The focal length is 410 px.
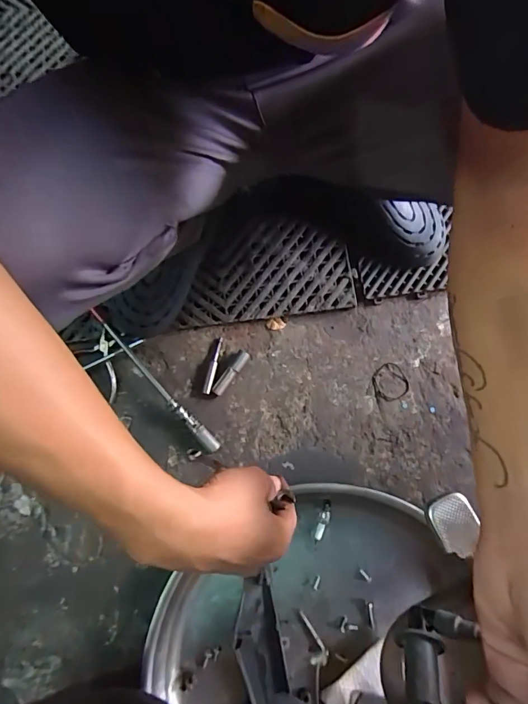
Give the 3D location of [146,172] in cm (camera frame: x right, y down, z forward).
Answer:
(-9.6, -14.7, 33.5)

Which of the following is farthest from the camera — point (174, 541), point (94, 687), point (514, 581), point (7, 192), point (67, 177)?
point (94, 687)

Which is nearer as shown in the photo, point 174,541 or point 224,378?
point 174,541

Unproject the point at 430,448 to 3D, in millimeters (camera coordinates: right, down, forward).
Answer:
(258, 149, 633)

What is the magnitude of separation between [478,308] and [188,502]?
229 millimetres

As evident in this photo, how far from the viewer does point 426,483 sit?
623mm

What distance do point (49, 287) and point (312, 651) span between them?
590 mm

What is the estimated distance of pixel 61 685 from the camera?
1.791 feet

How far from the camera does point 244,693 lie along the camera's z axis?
1.799ft

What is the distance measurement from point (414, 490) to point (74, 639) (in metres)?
0.529

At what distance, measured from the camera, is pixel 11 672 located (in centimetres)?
55.4

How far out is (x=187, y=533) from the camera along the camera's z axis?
9.76 inches

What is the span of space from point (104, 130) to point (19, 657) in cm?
67.0

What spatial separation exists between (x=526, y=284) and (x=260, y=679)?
1.943 feet

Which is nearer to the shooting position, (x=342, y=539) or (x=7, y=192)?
(x=7, y=192)

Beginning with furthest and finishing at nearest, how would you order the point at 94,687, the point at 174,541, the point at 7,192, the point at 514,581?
the point at 94,687 > the point at 7,192 > the point at 174,541 > the point at 514,581

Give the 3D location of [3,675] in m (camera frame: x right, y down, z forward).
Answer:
(-0.350, 0.434, 0.549)

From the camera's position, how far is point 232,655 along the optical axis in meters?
0.561

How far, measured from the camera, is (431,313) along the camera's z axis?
676 millimetres

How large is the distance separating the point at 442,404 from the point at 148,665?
1.814 feet

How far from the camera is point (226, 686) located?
1.807 feet

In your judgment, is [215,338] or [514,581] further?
[215,338]

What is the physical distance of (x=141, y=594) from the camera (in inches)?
23.15
